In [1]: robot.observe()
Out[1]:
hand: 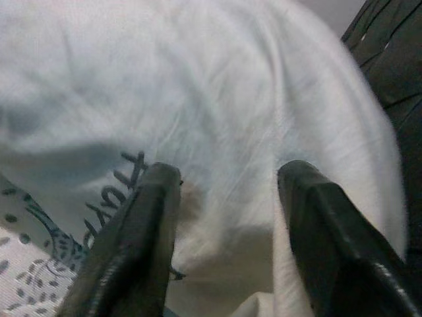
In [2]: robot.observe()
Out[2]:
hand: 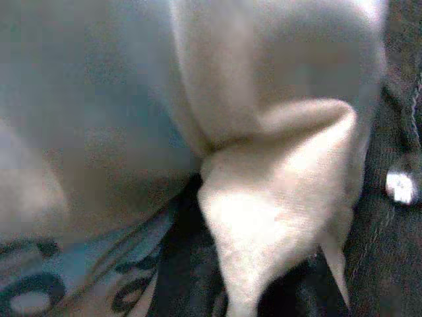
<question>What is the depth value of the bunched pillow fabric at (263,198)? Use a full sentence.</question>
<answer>From where the picture was taken, the bunched pillow fabric at (263,198) is about 5.5 cm away.</answer>
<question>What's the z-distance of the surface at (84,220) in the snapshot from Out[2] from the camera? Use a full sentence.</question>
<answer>The z-distance from the camera to the surface at (84,220) in the snapshot from Out[2] is 6.5 cm.</answer>
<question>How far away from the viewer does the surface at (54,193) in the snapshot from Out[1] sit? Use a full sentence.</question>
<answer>The surface at (54,193) in the snapshot from Out[1] sits 15.0 cm from the camera.</answer>
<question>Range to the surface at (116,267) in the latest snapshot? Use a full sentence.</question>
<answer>Relative to the camera, the surface at (116,267) in the latest snapshot sits at a depth of 7.1 cm.</answer>
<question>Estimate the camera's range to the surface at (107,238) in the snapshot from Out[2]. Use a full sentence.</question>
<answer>From the look of it, the surface at (107,238) in the snapshot from Out[2] is 7.0 cm from the camera.</answer>
